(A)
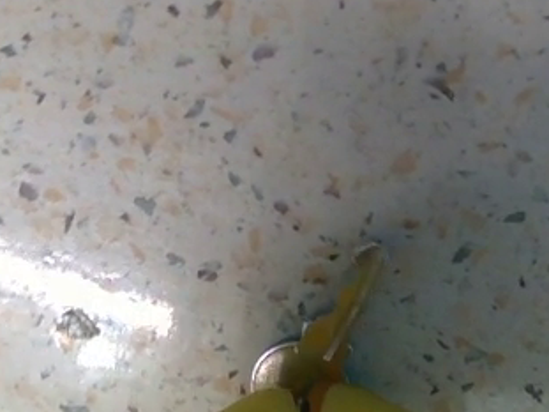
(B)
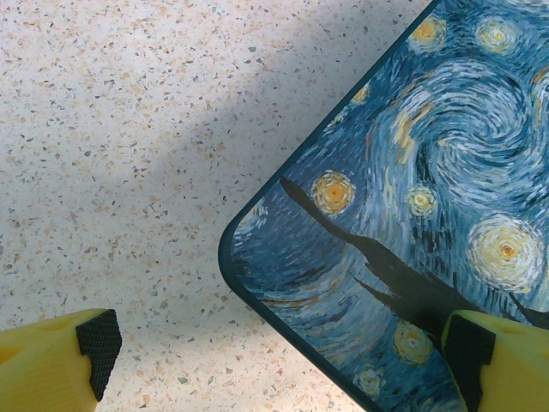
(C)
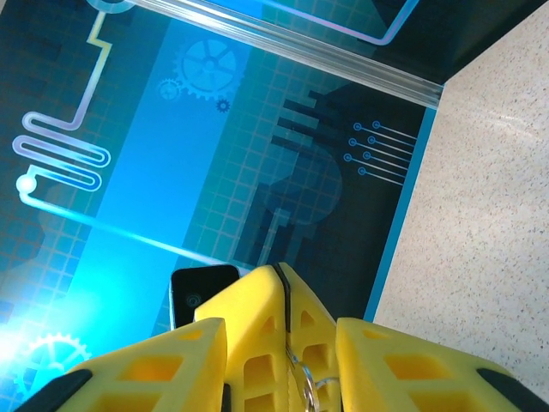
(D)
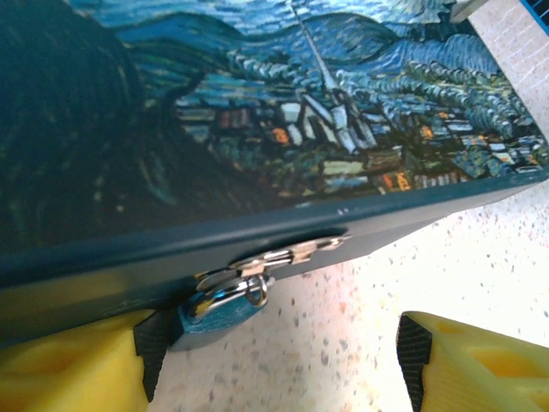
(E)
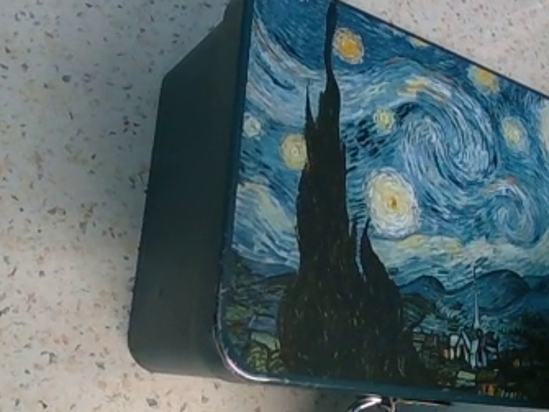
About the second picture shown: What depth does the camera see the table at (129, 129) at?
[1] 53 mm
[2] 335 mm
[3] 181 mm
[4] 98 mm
3
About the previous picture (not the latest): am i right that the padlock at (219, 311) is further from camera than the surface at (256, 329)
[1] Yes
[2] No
2
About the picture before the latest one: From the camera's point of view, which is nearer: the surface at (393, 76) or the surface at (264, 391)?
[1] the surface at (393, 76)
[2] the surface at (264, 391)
1
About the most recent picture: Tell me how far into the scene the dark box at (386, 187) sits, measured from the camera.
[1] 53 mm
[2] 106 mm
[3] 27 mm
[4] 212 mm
4
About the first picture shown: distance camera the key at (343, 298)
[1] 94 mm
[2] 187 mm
1
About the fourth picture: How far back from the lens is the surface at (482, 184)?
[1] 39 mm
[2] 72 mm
2
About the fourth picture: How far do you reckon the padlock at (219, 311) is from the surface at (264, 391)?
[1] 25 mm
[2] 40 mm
2
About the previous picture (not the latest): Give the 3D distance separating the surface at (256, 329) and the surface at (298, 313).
17 mm.
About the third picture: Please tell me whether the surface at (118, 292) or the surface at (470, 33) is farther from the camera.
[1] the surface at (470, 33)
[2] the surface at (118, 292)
2
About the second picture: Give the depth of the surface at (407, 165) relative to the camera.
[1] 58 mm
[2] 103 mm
2
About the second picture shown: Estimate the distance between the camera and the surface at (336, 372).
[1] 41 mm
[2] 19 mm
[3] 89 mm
3
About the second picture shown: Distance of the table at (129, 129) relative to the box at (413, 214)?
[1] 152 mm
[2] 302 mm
1
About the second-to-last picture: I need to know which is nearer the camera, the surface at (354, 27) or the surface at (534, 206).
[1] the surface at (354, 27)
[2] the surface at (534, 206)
1
